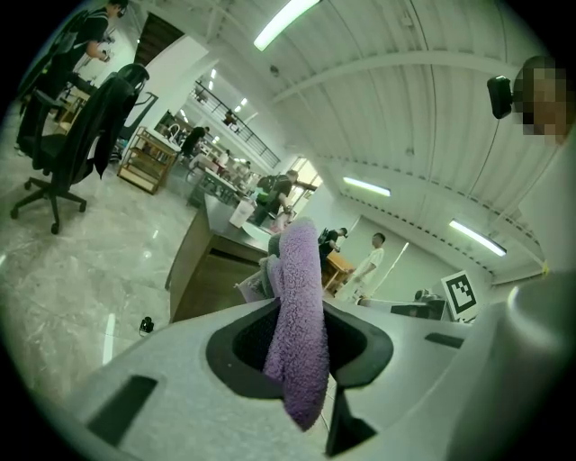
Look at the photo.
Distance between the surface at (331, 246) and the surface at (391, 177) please Approx. 6.7 ft.
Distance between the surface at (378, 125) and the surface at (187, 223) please Approx. 10.7 ft.
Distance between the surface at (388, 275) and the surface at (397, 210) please Approx. 6.4 ft.
